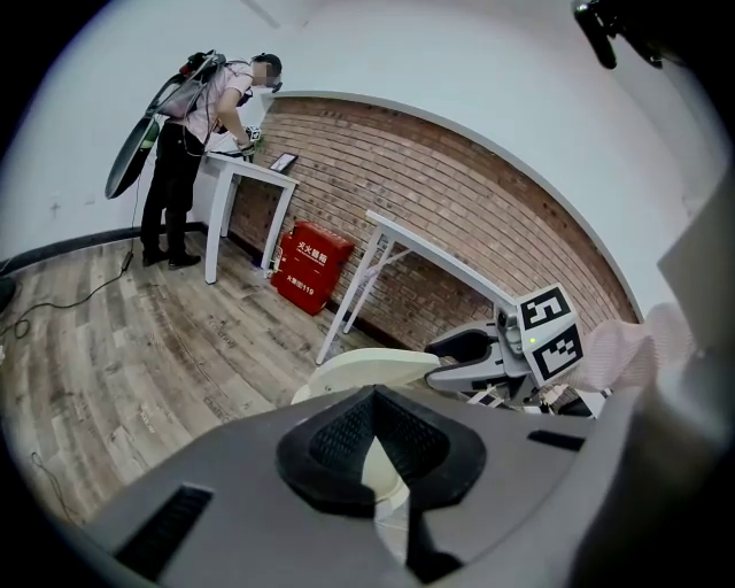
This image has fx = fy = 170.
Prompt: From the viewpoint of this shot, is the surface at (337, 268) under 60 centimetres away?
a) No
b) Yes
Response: a)

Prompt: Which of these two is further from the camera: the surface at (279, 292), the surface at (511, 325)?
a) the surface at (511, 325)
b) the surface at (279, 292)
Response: b)

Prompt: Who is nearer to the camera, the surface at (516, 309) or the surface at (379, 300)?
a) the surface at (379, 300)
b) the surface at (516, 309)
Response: b)

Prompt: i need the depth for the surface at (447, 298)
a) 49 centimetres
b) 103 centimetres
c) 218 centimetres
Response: b)

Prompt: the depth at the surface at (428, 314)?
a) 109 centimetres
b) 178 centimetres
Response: a)

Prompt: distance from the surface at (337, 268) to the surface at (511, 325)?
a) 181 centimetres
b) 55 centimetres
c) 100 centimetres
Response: c)

